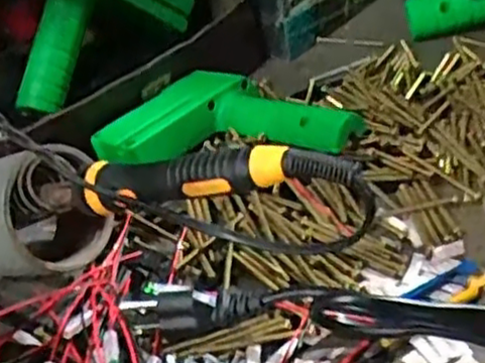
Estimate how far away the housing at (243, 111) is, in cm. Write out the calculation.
Endpoints: (91, 138), (365, 124)
True span ~ 18.2 cm
Span in pixels = sqrt((365 - 91)**2 + (138 - 124)**2) = 274 px
Focal length ~ 720 px
Distance from the camera = focal length * true span / span in pixels = 720 * 18.2 / 274 = 47.8 cm
